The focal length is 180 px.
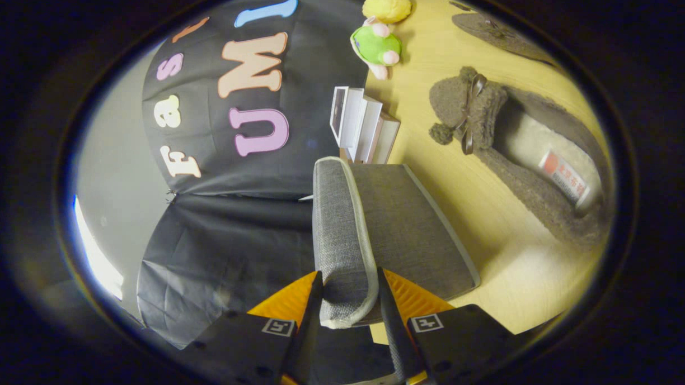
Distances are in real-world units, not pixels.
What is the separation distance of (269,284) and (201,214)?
0.723m

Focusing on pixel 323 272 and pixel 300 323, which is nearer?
pixel 300 323

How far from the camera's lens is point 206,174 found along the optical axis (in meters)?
0.993

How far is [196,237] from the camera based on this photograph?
2.649ft

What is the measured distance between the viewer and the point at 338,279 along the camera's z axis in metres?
0.130

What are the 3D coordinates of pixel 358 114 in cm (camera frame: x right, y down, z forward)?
(3.6, -21.5, 40.4)

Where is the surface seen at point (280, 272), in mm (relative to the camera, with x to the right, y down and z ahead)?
(-290, 416, 736)

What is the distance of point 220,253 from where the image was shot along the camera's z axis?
29.88 inches

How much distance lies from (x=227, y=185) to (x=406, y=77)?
1240mm

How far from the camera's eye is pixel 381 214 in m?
0.214

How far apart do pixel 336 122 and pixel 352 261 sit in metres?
0.465

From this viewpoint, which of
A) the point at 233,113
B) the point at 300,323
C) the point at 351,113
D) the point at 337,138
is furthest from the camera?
the point at 233,113

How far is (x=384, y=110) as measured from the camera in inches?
17.07

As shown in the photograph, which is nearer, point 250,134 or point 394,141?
point 394,141

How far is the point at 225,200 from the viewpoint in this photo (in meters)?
1.044

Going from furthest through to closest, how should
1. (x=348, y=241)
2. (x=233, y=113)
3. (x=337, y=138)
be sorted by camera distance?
(x=233, y=113) > (x=337, y=138) > (x=348, y=241)

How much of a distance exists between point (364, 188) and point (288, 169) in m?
0.908

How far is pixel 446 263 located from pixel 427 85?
1.117 ft

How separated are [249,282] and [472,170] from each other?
3.003ft

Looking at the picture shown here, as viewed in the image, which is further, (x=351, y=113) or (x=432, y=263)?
(x=351, y=113)

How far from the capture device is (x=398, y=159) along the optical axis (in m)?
0.395

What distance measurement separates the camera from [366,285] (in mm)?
122

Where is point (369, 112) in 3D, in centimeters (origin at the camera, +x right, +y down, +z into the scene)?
(5.8, -20.6, 36.9)
